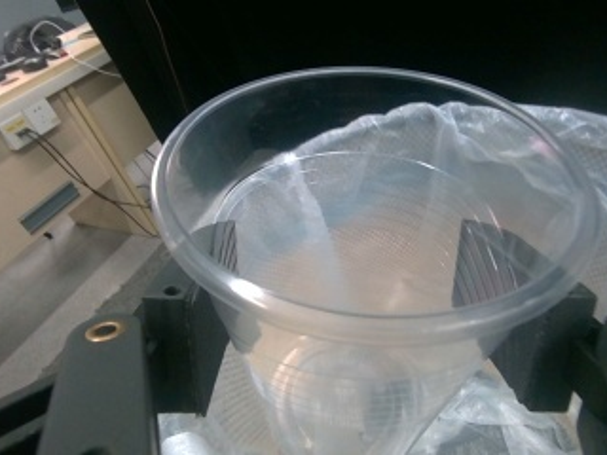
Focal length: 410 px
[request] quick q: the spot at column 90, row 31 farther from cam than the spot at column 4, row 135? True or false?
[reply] true
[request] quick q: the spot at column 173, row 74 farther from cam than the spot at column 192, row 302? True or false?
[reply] true
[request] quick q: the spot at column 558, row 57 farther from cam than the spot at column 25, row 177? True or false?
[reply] false
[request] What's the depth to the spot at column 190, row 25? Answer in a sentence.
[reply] I'd estimate 127 cm.
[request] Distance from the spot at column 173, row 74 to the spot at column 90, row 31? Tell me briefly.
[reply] Approximately 54 cm.
